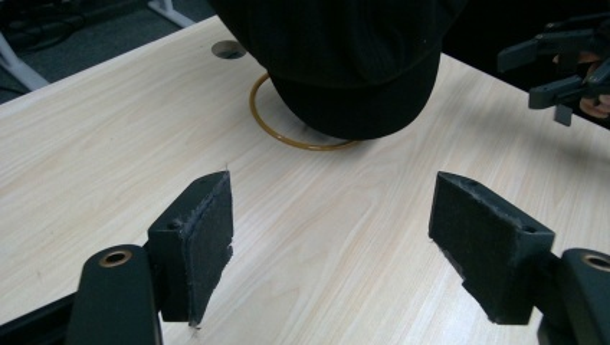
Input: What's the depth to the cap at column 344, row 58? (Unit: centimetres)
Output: 22.6 cm
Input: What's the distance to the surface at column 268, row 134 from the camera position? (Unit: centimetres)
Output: 35.6 cm
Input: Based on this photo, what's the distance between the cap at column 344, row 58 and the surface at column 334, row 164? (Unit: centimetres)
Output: 13.7 cm
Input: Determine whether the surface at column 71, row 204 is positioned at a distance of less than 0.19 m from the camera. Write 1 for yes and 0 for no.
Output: 0
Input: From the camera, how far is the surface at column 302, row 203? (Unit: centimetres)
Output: 30.6 cm
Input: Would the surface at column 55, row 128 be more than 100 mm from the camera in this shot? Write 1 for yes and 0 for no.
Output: 1
